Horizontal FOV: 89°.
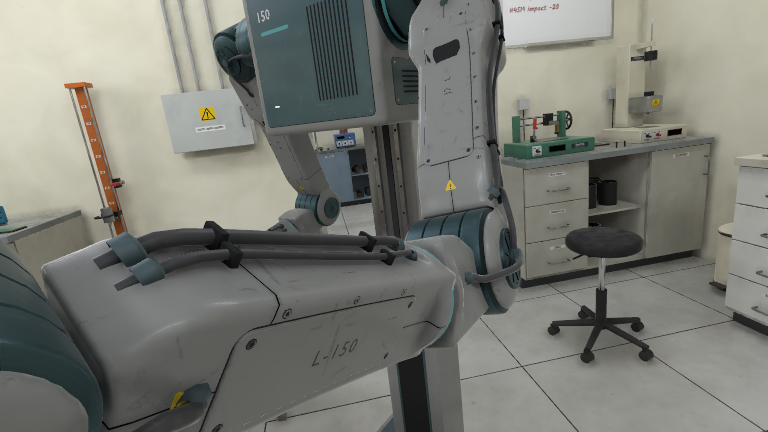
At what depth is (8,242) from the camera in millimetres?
1988

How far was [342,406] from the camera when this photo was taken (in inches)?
69.32

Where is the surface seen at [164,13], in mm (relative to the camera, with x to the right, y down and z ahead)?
(-1344, -1240, 2415)

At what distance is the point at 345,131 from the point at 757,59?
439.8 cm

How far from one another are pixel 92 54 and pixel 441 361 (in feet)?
9.141

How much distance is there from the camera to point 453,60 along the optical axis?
0.462m

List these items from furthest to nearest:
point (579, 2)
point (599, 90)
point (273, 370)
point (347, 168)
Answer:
point (347, 168) > point (599, 90) > point (579, 2) > point (273, 370)

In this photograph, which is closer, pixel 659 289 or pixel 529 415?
pixel 529 415

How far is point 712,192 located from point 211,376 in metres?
3.398

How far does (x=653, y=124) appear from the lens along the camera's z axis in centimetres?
289.8

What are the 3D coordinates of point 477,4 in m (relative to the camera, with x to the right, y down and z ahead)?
(0.110, -0.249, 0.463)

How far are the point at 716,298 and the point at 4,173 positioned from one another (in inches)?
172.69

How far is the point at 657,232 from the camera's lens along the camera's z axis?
267.2 centimetres

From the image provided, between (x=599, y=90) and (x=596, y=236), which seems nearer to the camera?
(x=596, y=236)

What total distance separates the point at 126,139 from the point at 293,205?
3.747 ft

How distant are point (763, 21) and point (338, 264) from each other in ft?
10.342

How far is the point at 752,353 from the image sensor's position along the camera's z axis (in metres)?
1.793

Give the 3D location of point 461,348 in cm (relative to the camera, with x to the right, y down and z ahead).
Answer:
(41.0, 70.0, 208.4)

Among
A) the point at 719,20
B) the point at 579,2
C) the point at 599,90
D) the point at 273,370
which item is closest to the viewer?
the point at 273,370

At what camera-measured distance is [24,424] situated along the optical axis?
0.075 m

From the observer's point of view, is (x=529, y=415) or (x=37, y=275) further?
(x=37, y=275)

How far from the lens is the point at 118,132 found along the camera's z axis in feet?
8.369

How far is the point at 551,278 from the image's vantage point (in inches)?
105.93
